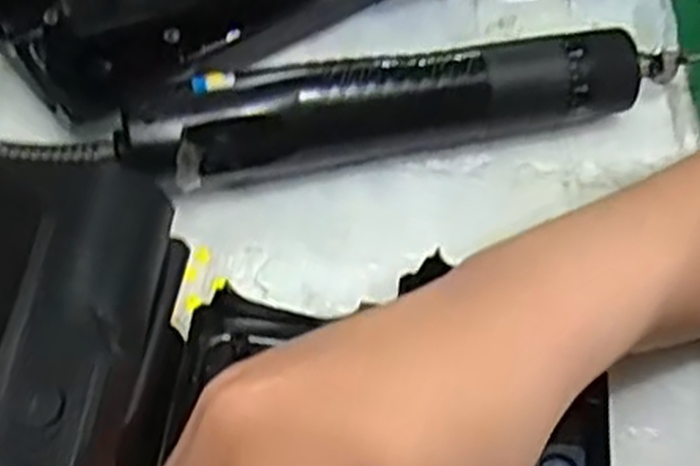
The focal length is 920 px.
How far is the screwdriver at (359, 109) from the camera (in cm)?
35.1
